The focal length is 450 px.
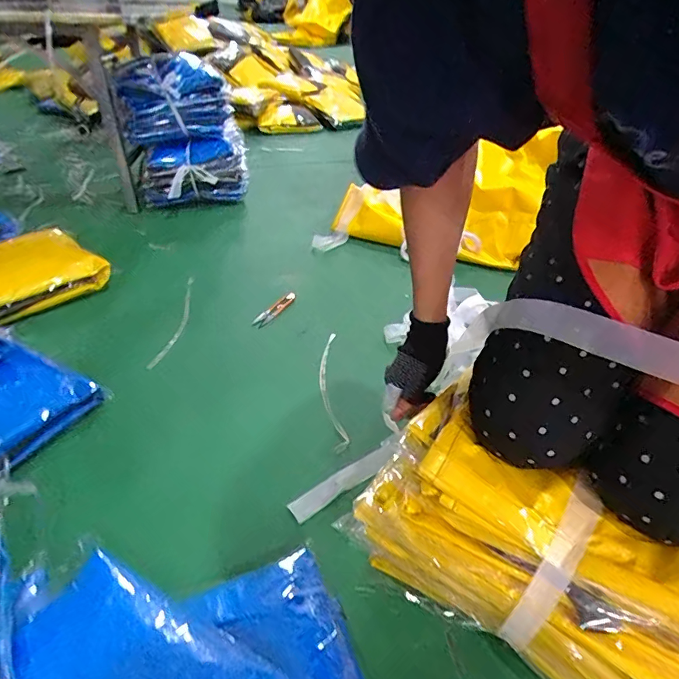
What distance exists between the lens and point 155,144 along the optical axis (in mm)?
1232

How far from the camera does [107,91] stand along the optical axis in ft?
3.727

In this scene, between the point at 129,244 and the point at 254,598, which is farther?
the point at 129,244

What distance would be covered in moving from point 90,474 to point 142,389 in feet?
0.493

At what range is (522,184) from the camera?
1139mm

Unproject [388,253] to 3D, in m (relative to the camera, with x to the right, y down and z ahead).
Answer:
(0.122, -0.213, 1.118)

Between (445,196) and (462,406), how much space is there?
0.214 m

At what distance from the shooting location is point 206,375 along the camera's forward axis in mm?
775

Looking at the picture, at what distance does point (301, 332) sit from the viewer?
2.852 ft

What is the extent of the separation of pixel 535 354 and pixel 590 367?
0.136ft

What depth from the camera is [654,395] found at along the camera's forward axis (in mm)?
355

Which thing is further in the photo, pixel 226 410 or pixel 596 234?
pixel 226 410

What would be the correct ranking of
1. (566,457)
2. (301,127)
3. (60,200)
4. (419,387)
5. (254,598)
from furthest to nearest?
(301,127) → (60,200) → (419,387) → (254,598) → (566,457)

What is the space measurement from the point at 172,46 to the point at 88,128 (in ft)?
2.068

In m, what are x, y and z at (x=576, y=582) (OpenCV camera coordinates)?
(0.188, 0.194, 0.361)

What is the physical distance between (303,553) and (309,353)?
408 mm

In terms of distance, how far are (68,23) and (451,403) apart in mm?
1537

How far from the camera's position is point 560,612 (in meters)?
0.371

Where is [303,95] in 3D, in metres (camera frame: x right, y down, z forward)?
(-0.184, -1.231, 2.288)

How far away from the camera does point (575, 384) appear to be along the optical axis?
0.365m

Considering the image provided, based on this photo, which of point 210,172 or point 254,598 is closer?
point 254,598

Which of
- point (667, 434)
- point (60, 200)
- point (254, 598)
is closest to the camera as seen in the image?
point (667, 434)

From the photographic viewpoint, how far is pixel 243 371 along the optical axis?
789mm
